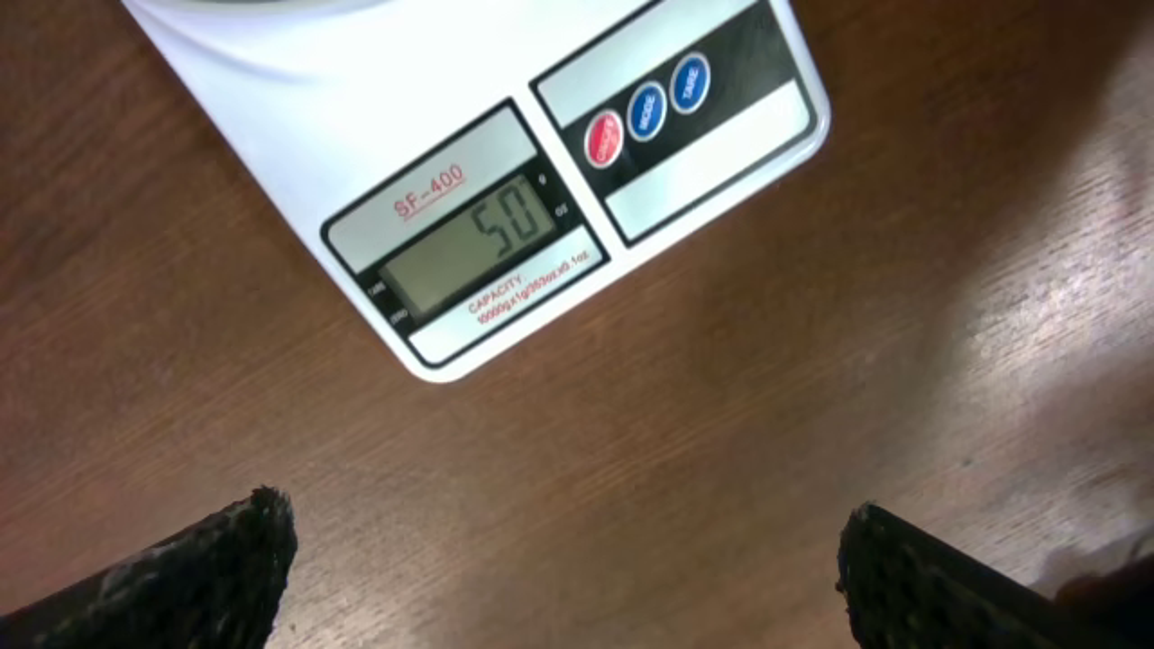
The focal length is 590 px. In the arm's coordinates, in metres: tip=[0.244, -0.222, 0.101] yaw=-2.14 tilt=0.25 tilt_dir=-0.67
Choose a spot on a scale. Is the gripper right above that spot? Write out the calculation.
Scale: pixel (491, 145)
Where the gripper would land: (567, 356)
Gap right in the picture ≈ -0.023 m
Gap up in the picture ≈ 0.069 m
Picture right, in the arm's axes = (cos(yaw), sin(yaw)) = (cos(-2.14), sin(-2.14)) = (-0.539, -0.842)
Picture up, in the arm's axes = (-sin(yaw), cos(yaw)) = (0.842, -0.539)
Move = gap right × picture right + gap up × picture up = -0.023 × (-0.539, -0.842) + 0.069 × (0.842, -0.539) = (0.070, -0.018) m
Target = tip + move = (0.244, -0.222) + (0.070, -0.018) = (0.314, -0.240) m
Distance to move = √(0.070² + (-0.018)²) = 0.072 m
Lined up (within 0.02 m)? 0.072 ≥ 0.02, so no
